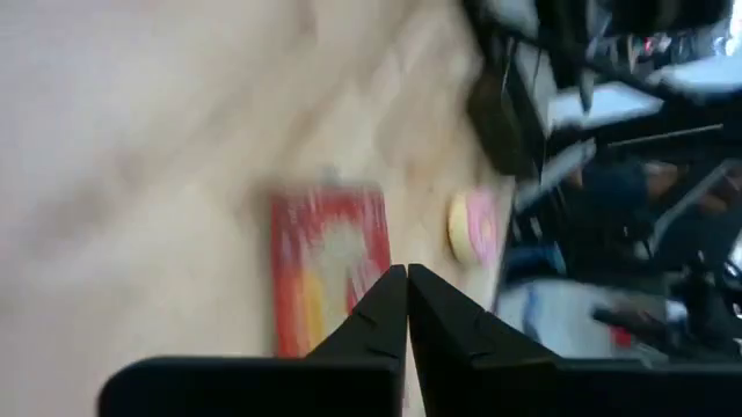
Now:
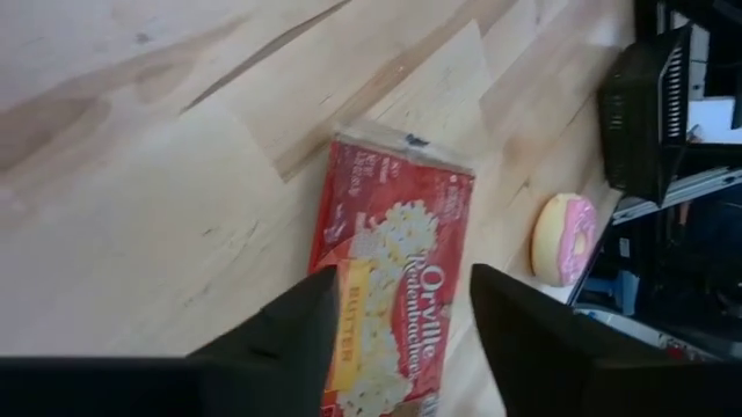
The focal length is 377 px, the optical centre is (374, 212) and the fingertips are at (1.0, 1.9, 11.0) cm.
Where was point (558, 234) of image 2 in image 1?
[465, 225]
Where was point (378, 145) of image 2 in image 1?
[304, 192]
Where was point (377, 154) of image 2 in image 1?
[304, 196]
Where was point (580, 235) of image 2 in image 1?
[484, 221]
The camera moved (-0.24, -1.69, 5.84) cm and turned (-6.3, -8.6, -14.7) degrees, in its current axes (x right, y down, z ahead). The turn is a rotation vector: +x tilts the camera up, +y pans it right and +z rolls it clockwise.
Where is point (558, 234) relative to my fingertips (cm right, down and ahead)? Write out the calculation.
In image 1: (465, 225)
Lens distortion: small
With the camera's turn undone = (465, 225) rotated by (6.3, 8.6, 14.7) degrees = (526, 215)
Parallax in x = 526 - 558 = -32 px
Pixels from centre = 526 - 374 = 152 px
Depth = (focal length * move right - pixels from centre * move ahead) / parallax = (377 * (-0.24) - 152 * 5.84) / (-32) = (-90.48 - 887.68) / (-32) = -978.16 / (-32) = 30.6 cm
Right of the camera ≈ 15.1 cm
Down from the camera ≈ 1.8 cm
Offset = (right, down, depth) - fingertips = (15.1, 1.8, 30.6) - (1.0, 1.9, 11.0) = (14.1, -0.1, 19.6) cm
Between the fingers? no
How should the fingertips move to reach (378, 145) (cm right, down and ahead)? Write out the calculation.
In image 1: (304, 192)
Lens distortion: small
With the camera's turn undone = (304, 192) rotated by (6.3, 8.6, 14.7) degrees = (373, 141)
Parallax in x = 373 - 378 = -5 px, too small to triangulate
Depth by eye ≈ 18.4 cm
Right of the camera = (x - centre x) * depth / focal length = (378 - 374) * 18.4 / 377 = 0.2 cm
Down from the camera = (y - centre y) * depth / focal length = (145 - 212) * 18.4 / 377 = -3.3 cm
Offset = (right, down, depth) - fingertips = (0.2, -3.3, 18.4) - (1.0, 1.9, 11.0) = (-0.8, -5.2, 7.4) cm
Between the fingers? no
